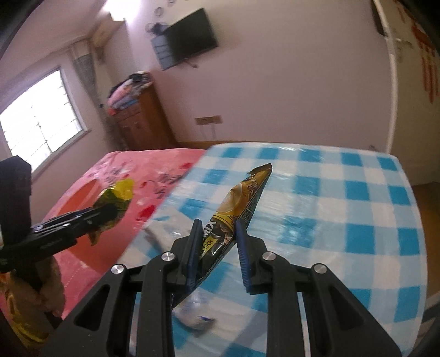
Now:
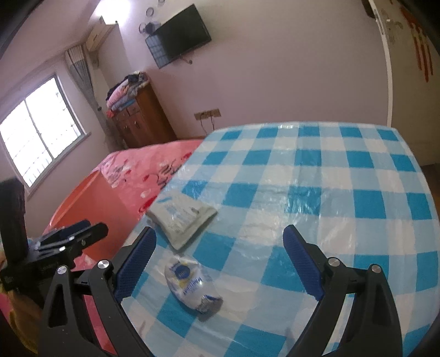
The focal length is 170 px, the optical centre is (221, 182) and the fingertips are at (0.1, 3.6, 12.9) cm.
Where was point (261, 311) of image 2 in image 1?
[250, 332]
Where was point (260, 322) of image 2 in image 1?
[249, 342]
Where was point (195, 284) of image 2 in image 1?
[191, 305]
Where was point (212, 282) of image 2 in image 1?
[206, 304]
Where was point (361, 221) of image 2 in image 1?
[350, 256]
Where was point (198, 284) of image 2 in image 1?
[193, 306]
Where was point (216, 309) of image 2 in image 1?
[209, 328]
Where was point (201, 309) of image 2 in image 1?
[195, 327]
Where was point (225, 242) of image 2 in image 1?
[220, 266]
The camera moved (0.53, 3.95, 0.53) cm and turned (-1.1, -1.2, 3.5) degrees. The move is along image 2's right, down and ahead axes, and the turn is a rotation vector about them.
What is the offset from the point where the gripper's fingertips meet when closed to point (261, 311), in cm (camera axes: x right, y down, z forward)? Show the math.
Same point in image 1: (250, 332)
Lens distortion: too large to triangulate
Depth by eye ≈ 14.9 cm
Right of the camera ≈ 4.6 cm
Down from the camera ≈ 14.9 cm
Offset = (right, down, depth) - fingertips = (4.6, 14.9, 14.9) - (0.1, 3.6, 12.9) = (4.5, 11.3, 2.0) cm
If I closed now, would that point be between the fingertips? no
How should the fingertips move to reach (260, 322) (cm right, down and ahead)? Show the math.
Same point in image 1: (249, 342)
Lens distortion: too large to triangulate
Depth by eye ≈ 13.8 cm
Right of the camera ≈ 4.4 cm
Down from the camera ≈ 15.9 cm
Offset = (right, down, depth) - fingertips = (4.4, 15.9, 13.8) - (0.1, 3.6, 12.9) = (4.3, 12.3, 0.9) cm
If I closed now, would that point be between the fingertips? no
